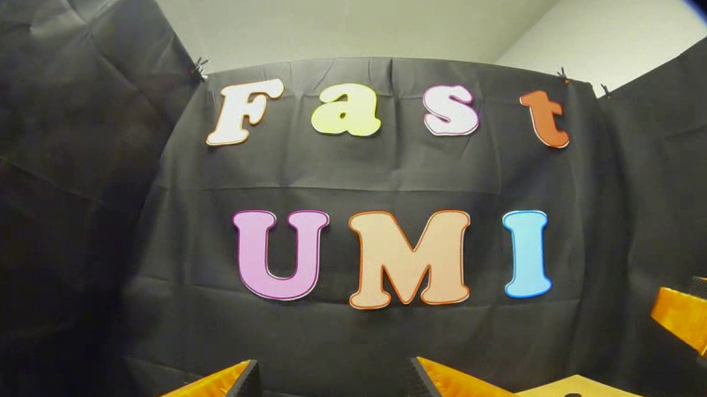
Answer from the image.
depth of the point at [206, 393]
A: 5.1 cm
B: 26.1 cm
C: 15.1 cm
D: 8.8 cm
Answer:
D
Distance of the point at [205, 18] from the lens?
A: 57.8 cm
B: 159.5 cm
C: 34.8 cm
D: 96.0 cm
Answer:
B
dist the point at [140, 245] to the point at [567, 142]?
A: 148.4 cm
B: 245.3 cm
Answer:
A
